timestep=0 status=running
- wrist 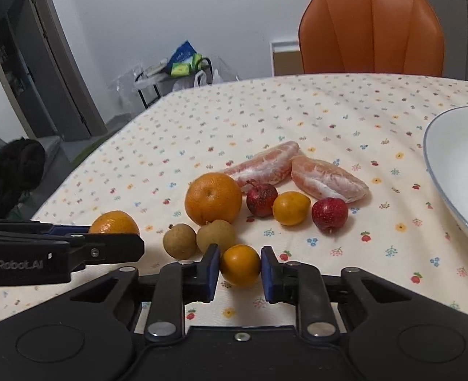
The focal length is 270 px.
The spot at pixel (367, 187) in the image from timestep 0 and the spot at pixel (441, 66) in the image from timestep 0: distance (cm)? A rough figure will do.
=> 71
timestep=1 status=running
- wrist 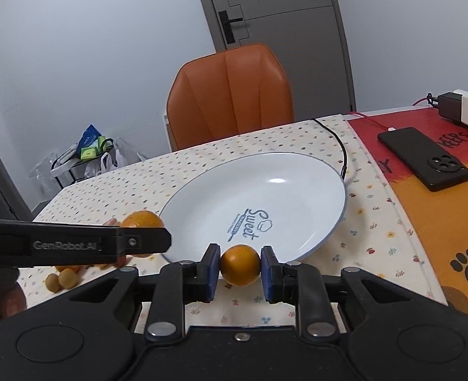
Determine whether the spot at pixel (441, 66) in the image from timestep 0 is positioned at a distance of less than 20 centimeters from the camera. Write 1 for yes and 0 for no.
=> 0
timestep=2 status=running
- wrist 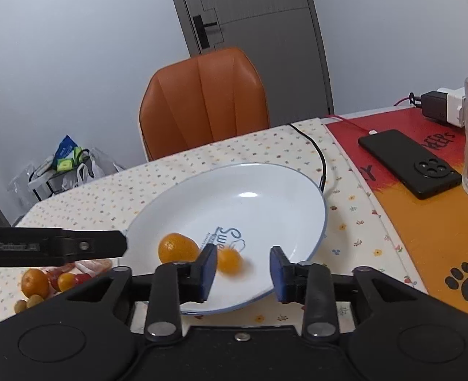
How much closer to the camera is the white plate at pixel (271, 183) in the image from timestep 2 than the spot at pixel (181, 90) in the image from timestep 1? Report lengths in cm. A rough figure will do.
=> 68
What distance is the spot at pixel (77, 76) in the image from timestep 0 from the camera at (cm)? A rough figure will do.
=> 223
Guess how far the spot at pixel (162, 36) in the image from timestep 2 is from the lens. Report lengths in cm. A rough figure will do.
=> 157
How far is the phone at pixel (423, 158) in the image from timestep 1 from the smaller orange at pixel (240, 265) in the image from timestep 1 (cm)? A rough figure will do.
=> 32
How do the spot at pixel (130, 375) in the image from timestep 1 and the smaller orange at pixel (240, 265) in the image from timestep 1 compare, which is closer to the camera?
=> spot at pixel (130, 375) in the image from timestep 1
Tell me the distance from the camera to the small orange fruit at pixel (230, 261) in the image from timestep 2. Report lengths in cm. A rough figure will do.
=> 23
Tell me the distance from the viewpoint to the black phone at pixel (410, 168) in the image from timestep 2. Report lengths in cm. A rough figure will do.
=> 28
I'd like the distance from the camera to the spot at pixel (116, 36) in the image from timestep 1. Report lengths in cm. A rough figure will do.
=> 162
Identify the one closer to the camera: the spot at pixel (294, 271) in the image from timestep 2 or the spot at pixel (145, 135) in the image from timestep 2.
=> spot at pixel (294, 271) in the image from timestep 2
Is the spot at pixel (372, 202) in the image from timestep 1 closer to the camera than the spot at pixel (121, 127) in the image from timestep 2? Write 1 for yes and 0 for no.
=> 1
